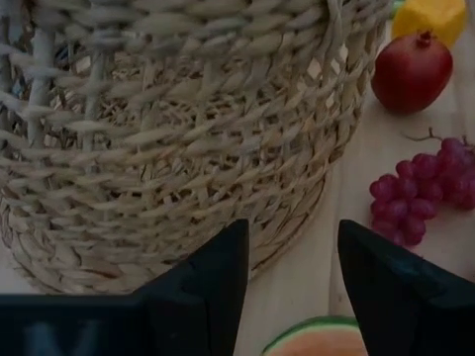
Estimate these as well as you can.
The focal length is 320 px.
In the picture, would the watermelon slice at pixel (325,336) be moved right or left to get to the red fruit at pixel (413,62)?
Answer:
right
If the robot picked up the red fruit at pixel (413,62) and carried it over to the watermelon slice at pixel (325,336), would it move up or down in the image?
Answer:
down
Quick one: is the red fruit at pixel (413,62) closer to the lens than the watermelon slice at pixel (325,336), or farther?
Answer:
farther
